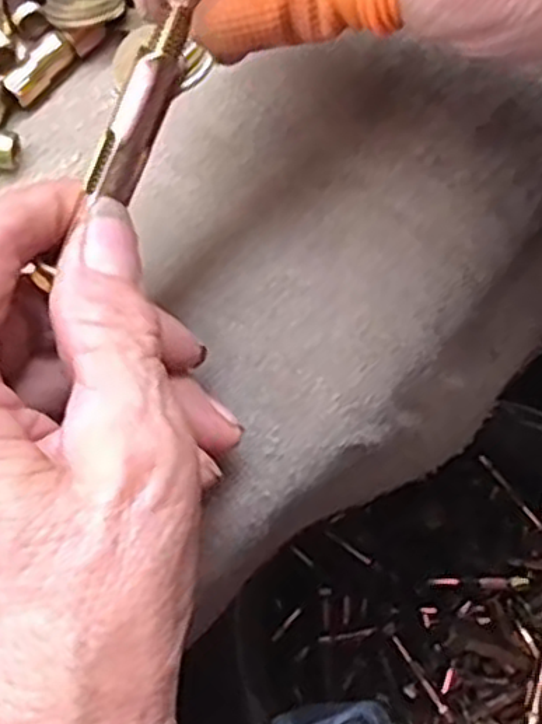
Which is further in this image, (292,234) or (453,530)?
(453,530)

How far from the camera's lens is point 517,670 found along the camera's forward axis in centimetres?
55.2

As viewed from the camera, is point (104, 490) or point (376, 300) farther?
point (376, 300)

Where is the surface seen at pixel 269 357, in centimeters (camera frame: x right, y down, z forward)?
(0.0, -0.1, 21.8)

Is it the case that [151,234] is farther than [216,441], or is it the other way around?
[151,234]

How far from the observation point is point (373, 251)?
0.743 ft

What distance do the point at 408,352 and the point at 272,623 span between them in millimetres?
392

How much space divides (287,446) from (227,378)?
0.02 m

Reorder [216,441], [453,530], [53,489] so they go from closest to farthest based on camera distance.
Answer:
1. [53,489]
2. [216,441]
3. [453,530]

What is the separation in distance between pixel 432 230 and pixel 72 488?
4.87 inches

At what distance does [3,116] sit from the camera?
0.784ft

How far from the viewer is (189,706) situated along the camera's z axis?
44.3 centimetres

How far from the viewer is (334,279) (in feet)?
0.73

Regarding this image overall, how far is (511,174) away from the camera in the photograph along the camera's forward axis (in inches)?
9.25

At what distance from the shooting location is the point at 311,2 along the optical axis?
170mm

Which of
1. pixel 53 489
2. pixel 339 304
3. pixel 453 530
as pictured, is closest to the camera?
pixel 53 489

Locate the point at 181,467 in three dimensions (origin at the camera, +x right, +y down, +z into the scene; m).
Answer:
(-0.016, 0.019, 0.156)

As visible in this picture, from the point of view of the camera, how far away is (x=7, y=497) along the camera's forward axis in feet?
0.47

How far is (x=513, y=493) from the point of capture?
0.58 m

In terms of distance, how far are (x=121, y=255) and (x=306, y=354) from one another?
0.201 feet

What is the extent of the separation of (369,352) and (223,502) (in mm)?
53

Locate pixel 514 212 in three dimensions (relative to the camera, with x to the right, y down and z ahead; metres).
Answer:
(0.065, -0.040, 0.239)
